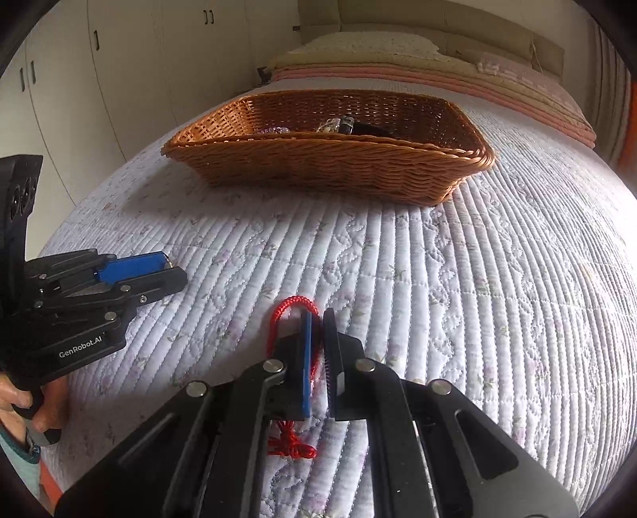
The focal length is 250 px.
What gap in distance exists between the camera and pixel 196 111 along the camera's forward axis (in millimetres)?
1224

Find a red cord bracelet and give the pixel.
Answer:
(292,314)

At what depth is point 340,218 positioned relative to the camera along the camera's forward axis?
0.182m

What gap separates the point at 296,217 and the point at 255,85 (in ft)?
6.962

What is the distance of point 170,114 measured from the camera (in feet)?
3.443

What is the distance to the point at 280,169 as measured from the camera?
187mm

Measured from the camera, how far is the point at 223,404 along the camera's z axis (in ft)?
0.207

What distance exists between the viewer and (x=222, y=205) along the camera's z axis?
20.8cm

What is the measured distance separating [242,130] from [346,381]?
326mm

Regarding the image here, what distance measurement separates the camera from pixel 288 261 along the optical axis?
6.21 inches

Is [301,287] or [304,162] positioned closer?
[301,287]

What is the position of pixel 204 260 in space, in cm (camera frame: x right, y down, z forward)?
(-8.1, 0.1, 16.5)

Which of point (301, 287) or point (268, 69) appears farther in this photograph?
point (268, 69)

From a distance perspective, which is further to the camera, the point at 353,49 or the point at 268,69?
the point at 268,69

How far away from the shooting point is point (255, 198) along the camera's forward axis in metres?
0.210

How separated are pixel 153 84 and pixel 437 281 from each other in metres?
1.528

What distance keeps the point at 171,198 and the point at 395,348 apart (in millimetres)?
260

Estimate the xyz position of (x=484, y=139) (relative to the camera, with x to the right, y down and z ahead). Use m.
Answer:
(0.128, -0.092, 0.140)
